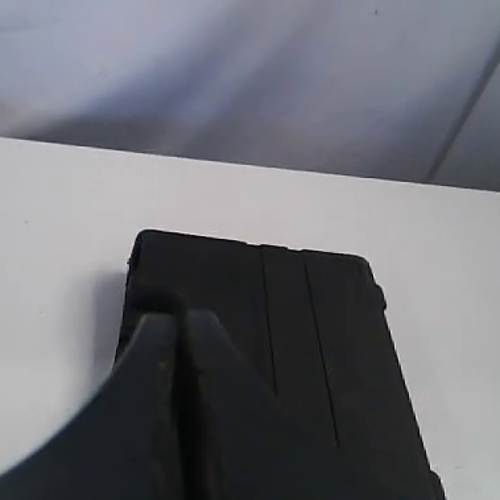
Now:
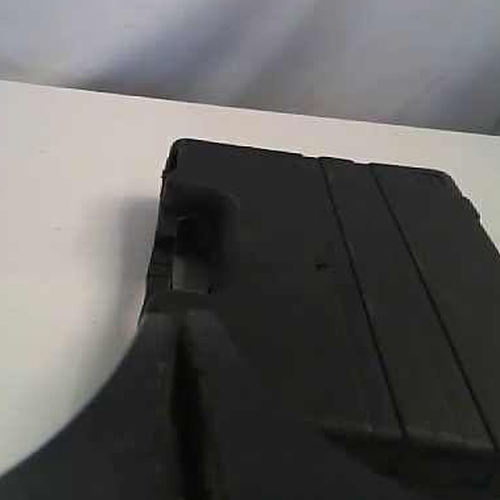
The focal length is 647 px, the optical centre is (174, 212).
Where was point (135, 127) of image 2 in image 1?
[107, 190]
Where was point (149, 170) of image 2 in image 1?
[119, 243]
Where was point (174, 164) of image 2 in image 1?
[137, 261]
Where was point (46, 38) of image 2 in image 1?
[28, 80]
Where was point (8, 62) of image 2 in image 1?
out of view
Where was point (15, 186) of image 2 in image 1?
[2, 265]
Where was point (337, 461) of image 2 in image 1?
on the gripper
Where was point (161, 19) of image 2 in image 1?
[133, 64]
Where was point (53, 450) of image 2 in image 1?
on the gripper
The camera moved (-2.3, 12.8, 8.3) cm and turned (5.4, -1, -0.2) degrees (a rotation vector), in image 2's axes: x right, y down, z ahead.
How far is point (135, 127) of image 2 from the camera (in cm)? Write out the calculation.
In image 1: (107, 190)
Lens distortion: small
With the camera's turn undone = (107, 190) rotated by (-5.4, 1, 0.2) degrees = (118, 251)
Parallax in y = 251 - 127 = 124 px
Pixels from centre = 251 - 212 = 39 px
Depth = (focal length · move down - pixels from centre · move ahead) / parallax = (647 · 12.8 - 39 · 8.3) / 124 = (8281.6 - 323.7) / 124 = 7957.9 / 124 = 64.2 cm
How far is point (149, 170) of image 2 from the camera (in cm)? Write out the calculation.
In image 1: (119, 243)
Lens distortion: small
With the camera's turn undone = (119, 243) rotated by (-5.4, 1, 0.2) degrees = (130, 304)
Parallax in y = 304 - 170 = 134 px
Pixels from centre = 304 - 212 = 92 px
Depth = (focal length · move down - pixels from centre · move ahead) / parallax = (647 · 12.8 - 92 · 8.3) / 134 = (8281.6 - 763.6) / 134 = 7518 / 134 = 56.1 cm
